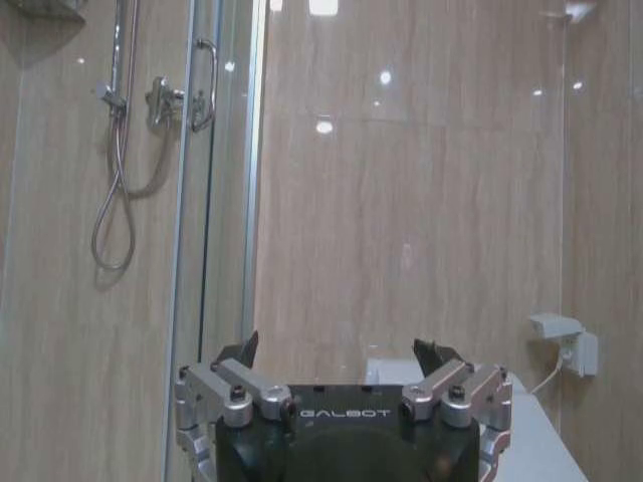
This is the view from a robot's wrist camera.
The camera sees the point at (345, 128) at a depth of 117 cm.
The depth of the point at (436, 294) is 111 cm.
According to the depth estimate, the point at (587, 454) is 103 cm from the camera.
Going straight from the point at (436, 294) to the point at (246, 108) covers 78 cm.
